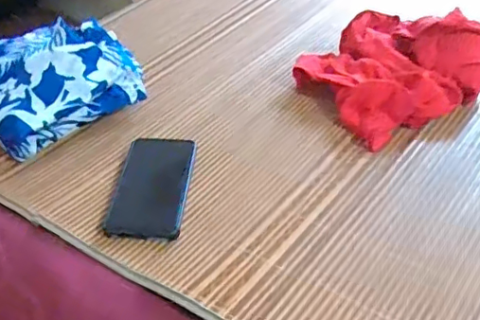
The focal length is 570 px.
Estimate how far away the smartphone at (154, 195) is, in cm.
62.1
